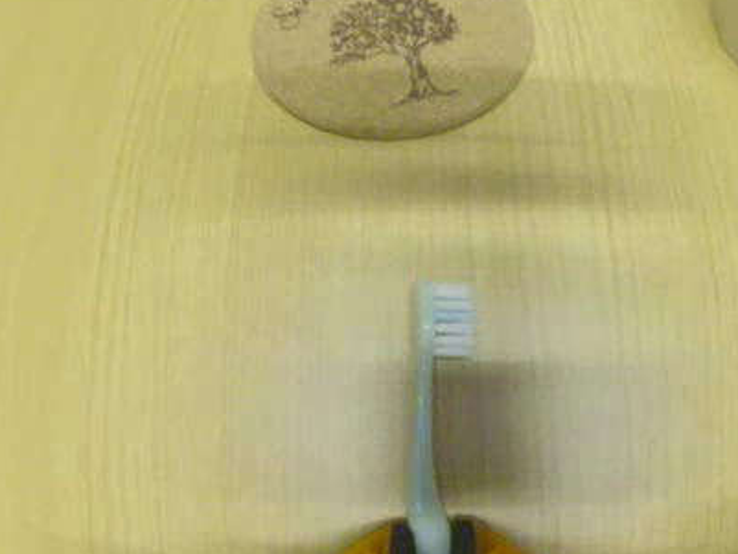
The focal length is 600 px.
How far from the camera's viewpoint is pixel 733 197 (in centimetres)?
14.8

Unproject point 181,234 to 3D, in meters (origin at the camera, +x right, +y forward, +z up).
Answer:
(-0.054, 0.162, 0.014)

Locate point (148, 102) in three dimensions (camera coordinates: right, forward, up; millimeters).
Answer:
(-74, 174, 65)

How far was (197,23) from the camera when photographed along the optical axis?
18.0 centimetres

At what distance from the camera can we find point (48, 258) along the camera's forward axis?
16.5cm

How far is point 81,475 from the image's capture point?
0.486 ft

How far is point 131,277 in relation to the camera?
16.1 cm

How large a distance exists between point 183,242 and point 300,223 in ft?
0.115

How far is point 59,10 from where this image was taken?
192mm

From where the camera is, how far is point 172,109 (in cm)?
17.2

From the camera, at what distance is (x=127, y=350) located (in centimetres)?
15.6

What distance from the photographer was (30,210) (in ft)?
0.559

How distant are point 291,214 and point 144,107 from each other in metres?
0.070

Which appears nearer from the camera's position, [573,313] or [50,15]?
[573,313]

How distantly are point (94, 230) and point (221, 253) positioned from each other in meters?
0.045

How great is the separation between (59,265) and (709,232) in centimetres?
19.5

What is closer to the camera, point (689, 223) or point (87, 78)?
point (689, 223)

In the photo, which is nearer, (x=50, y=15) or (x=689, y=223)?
(x=689, y=223)

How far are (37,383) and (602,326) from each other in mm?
166

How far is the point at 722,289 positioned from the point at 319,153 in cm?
12.4

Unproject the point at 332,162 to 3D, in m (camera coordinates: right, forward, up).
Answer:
(-0.011, 0.162, 0.037)
